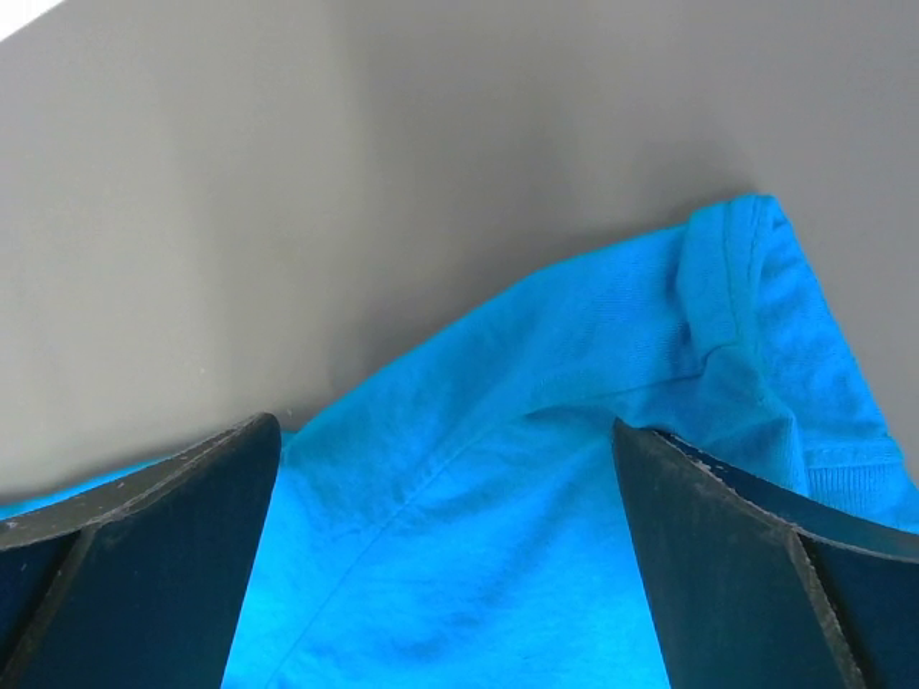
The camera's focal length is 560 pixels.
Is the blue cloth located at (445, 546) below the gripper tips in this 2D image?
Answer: yes
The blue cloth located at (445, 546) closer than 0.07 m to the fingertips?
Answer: yes
